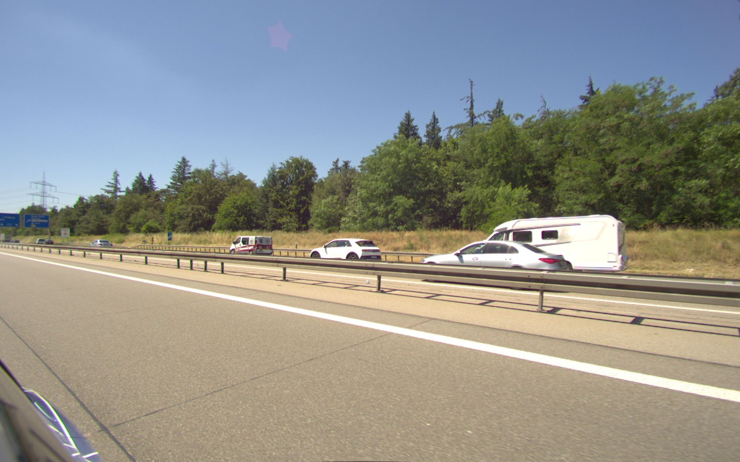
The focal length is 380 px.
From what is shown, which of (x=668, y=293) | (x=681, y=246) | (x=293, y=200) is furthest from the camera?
(x=293, y=200)

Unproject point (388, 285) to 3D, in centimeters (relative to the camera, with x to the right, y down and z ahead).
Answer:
(75, 169, 1193)

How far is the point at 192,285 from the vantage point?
11576 millimetres

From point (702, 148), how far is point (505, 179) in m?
15.0

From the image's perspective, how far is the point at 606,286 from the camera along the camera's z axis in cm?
632

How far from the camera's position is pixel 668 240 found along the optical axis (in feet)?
48.7

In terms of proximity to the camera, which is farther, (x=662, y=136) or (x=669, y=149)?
(x=662, y=136)

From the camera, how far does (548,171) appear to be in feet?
144

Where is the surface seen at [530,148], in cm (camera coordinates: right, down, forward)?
(1687, -806, 3893)

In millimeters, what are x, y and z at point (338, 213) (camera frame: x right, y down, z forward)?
(-4525, -2886, 67860)

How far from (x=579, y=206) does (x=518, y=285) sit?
29302mm

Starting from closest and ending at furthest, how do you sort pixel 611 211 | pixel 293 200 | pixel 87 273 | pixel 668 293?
pixel 668 293
pixel 87 273
pixel 611 211
pixel 293 200

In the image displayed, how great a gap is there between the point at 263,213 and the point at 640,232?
223 feet

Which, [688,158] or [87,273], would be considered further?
[688,158]

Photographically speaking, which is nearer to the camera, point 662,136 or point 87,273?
point 87,273

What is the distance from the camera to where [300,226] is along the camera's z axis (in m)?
74.2

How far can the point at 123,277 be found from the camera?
563 inches

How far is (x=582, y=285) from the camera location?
659 cm

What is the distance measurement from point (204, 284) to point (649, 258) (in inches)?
475

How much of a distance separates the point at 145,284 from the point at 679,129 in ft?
115

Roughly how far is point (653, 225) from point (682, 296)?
11.8 metres

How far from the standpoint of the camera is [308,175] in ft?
255

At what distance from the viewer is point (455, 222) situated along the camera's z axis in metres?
47.8
